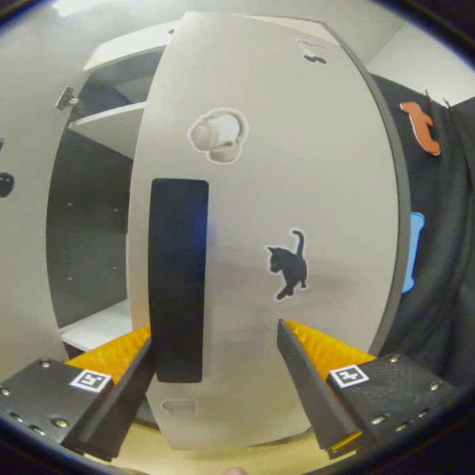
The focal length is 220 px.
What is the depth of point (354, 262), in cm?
16.5
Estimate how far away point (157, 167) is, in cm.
15.1
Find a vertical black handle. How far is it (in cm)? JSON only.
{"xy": [177, 277], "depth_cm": 11.8}
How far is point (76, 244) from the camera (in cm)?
38.9
